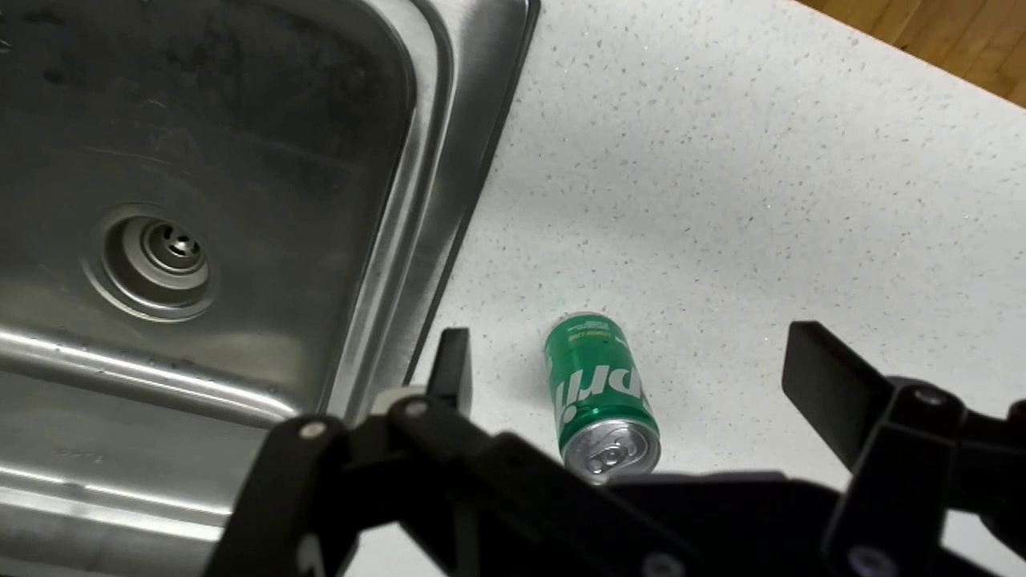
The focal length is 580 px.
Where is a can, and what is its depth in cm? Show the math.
Pixel: (607, 429)
Endpoints: (553, 406), (642, 385)
Span in pixels = √((642 - 553)² + (406 - 385)²) = 91 px
Physical span ≈ 5.2 cm
Distance = focal length · physical span / span in pixels = 580 · 5.2 / 91 = 33.1 cm
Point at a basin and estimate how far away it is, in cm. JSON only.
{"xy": [247, 141], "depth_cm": 45.7}
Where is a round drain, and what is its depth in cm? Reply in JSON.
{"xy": [147, 269], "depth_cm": 53.4}
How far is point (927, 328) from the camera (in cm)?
41.6
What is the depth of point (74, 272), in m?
0.510
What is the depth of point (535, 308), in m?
0.393
